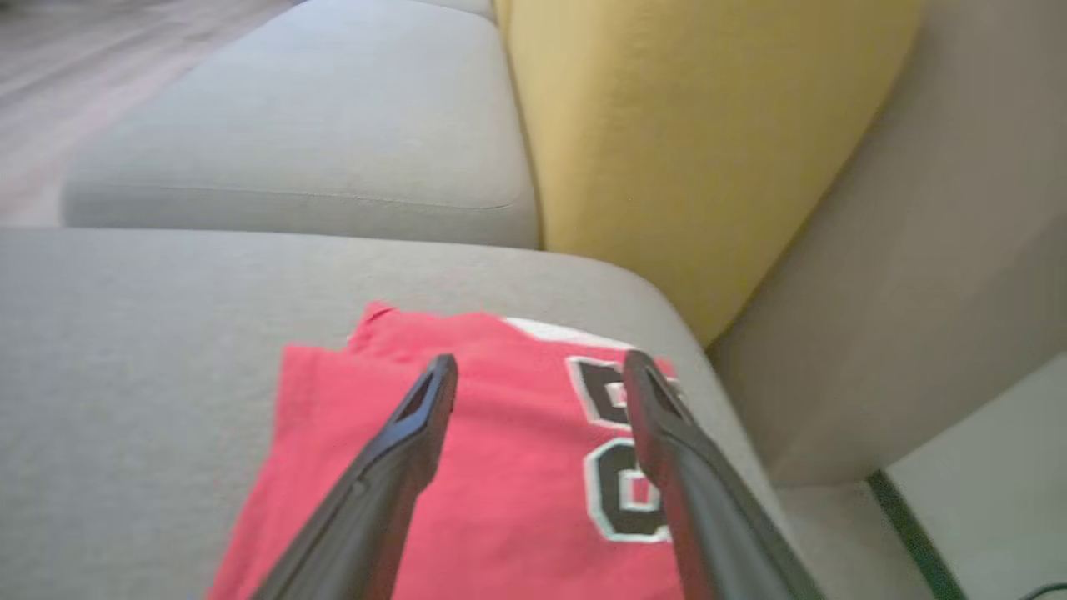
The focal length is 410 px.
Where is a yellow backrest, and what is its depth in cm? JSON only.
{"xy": [698, 101], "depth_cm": 37.1}
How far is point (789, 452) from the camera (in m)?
0.555
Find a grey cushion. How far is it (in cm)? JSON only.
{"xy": [335, 132], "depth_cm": 51.8}
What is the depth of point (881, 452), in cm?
56.1
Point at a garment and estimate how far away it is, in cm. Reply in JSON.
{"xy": [538, 526], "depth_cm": 16.1}
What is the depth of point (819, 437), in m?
0.518
